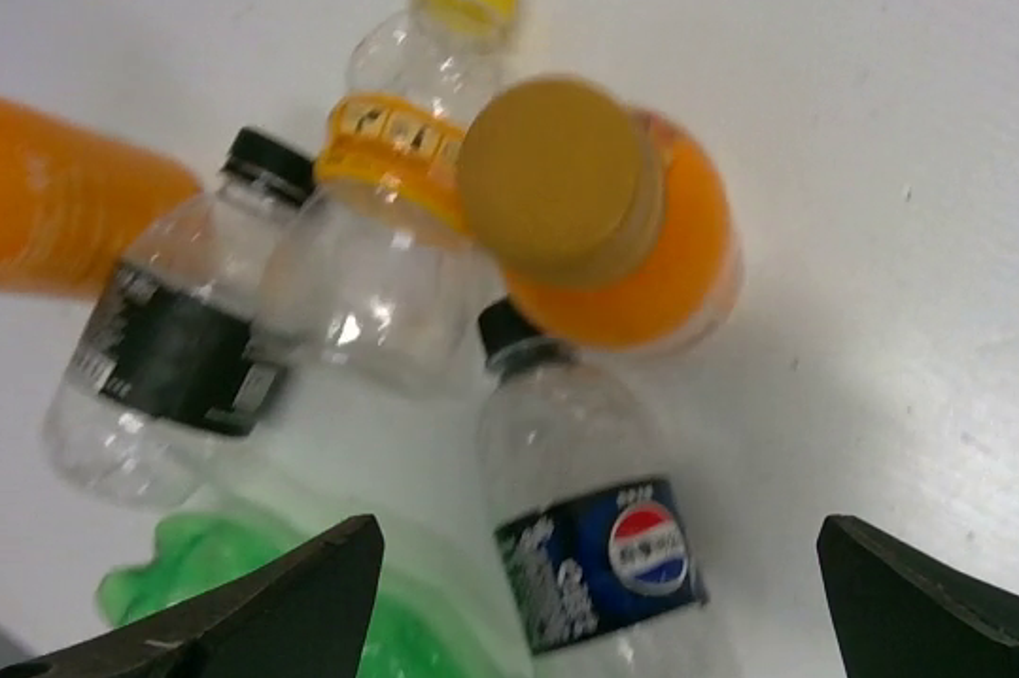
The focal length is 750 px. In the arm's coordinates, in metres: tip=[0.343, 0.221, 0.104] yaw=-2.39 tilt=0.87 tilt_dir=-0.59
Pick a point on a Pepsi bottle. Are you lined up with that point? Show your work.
Pepsi bottle: at (617, 593)
Going straight down, the gripper lands at: (666, 494)
Offset right in the image ≈ -0.010 m
Offset up in the image ≈ -0.026 m
Image right, in the arm's axes = (cos(yaw), sin(yaw)) = (cos(-2.39), sin(-2.39)) = (-0.731, -0.683)
Image up, in the arm's axes = (-sin(yaw), cos(yaw)) = (0.683, -0.731)
Move = offset right × image right + offset up × image up = -0.010 × (-0.731, -0.683) + (-0.026) × (0.683, -0.731) = (-0.010, 0.026) m
Goal = tip + move = (0.343, 0.221) + (-0.010, 0.026) = (0.333, 0.247) m
Length of the move = √((-0.010)² + 0.026²) = 0.028 m
Lined up (within 0.02 m)? 0.028 ≥ 0.02, so no
